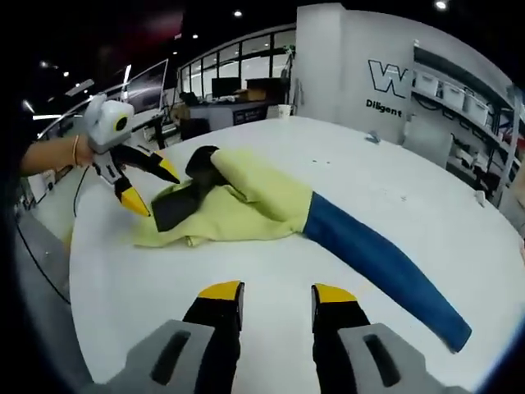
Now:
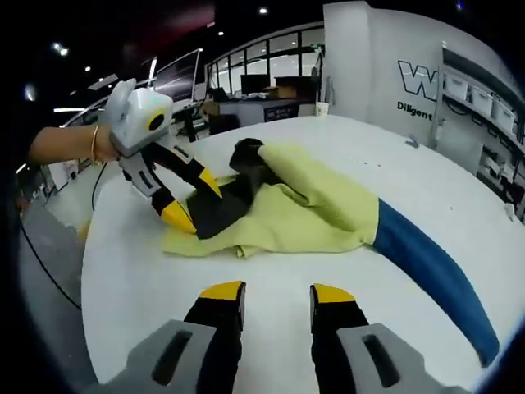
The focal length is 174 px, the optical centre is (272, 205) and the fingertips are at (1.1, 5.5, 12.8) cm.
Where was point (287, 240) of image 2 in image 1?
[227, 231]
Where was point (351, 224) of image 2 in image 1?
[282, 215]
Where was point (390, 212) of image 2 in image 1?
[322, 202]
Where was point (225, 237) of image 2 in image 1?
[178, 230]
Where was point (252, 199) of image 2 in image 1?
[201, 199]
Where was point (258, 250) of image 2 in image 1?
[203, 239]
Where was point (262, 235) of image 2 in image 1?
[206, 227]
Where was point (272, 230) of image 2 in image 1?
[216, 223]
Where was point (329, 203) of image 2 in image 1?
[264, 199]
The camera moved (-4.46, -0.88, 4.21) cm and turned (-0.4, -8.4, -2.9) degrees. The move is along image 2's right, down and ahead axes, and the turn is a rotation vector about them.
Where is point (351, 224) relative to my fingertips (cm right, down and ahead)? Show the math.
Same point in image 1: (282, 215)
Lens distortion: too large to triangulate
Depth ≈ 18.8 cm
Right of the camera ≈ 9.3 cm
Down from the camera ≈ 2.2 cm
From the fingertips = (right, down, depth) − fingertips = (9.3, 2.2, 18.8) − (1.1, 5.5, 12.8) = (8.2, -3.3, 6.0) cm
Would the fingertips close on that exact spot? no
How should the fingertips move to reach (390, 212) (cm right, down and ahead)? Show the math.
Same point in image 1: (322, 202)
Lens distortion: too large to triangulate
Depth ≈ 18.7 cm
Right of the camera ≈ 15.2 cm
Down from the camera ≈ 0.8 cm
From the fingertips = (right, down, depth) − fingertips = (15.2, 0.8, 18.7) − (1.1, 5.5, 12.8) = (14.1, -4.7, 5.9) cm
Would the fingertips close on that exact spot? no
